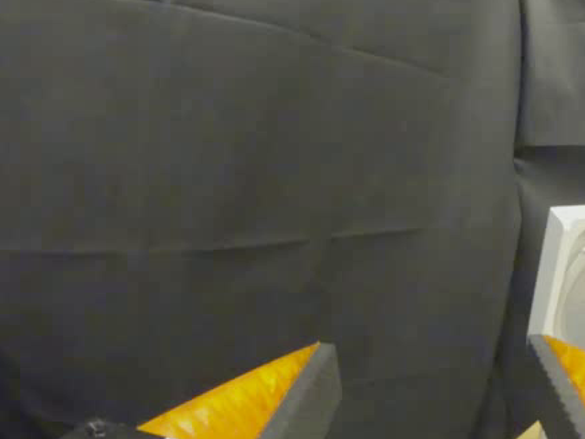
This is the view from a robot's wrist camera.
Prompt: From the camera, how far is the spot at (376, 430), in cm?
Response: 94.7 cm

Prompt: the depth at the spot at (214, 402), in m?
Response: 0.120 m

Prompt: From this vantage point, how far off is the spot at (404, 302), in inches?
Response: 37.7 in

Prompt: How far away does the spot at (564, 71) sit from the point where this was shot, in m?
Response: 0.979 m

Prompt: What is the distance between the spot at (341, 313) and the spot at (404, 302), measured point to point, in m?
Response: 0.175 m

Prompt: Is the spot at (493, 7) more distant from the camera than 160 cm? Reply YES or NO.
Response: NO

